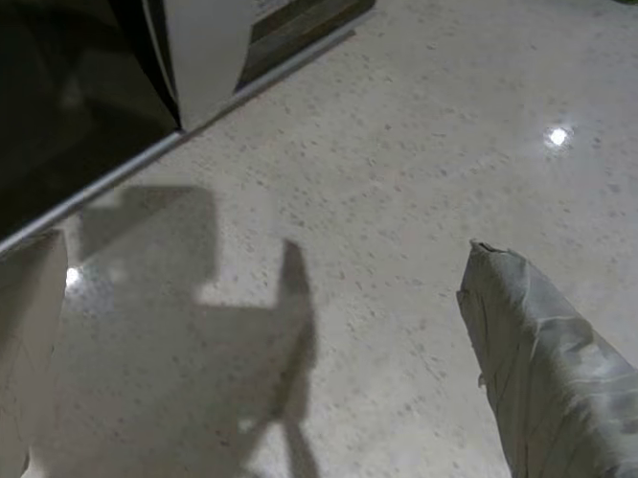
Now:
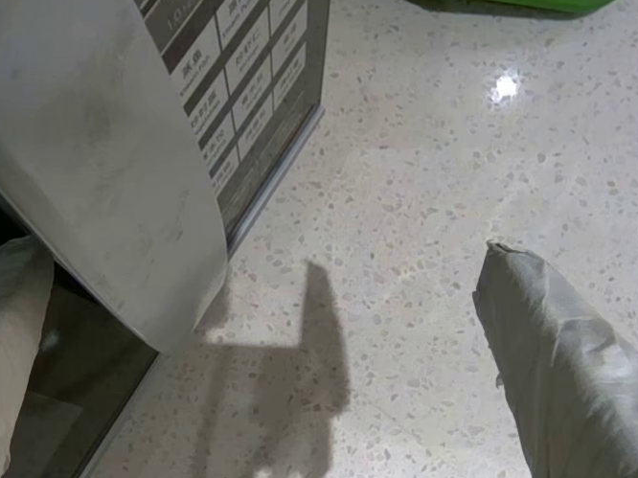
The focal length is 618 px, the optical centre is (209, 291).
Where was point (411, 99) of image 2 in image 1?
[467, 19]
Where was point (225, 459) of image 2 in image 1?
[215, 234]
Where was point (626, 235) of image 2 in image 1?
[591, 181]
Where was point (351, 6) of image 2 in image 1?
out of view
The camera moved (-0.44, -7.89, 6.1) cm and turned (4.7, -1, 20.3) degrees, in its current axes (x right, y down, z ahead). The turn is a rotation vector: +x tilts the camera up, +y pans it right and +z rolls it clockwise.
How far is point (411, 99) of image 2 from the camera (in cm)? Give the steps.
Same point in image 1: (467, 19)
Lens distortion: small
With the camera's turn undone = (467, 19) rotated by (-4.7, 1, -20.3) degrees = (371, 4)
Parallax in y = 4 - 99 = -95 px
Pixels from centre = 4 - 291 = -287 px
Depth = (focal length * move down - pixels from centre * move ahead) / parallax = (618 * (-7.89) - (-287) * 6.1) / (-95) = (-4876.02 - (-1750.7)) / (-95) = -3125.32 / (-95) = 32.9 cm
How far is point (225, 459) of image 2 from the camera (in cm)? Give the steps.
Same point in image 1: (215, 234)
Lens distortion: small
With the camera's turn undone = (215, 234) rotated by (-4.7, 1, -20.3) degrees = (214, 283)
Parallax in y = 283 - 459 = -176 px
Pixels from centre = 283 - 291 = -8 px
Depth = (focal length * move down - pixels from centre * move ahead) / parallax = (618 * (-7.89) - (-8) * 6.1) / (-176) = (-4876.02 - (-48.8)) / (-176) = -4827.22 / (-176) = 27.4 cm
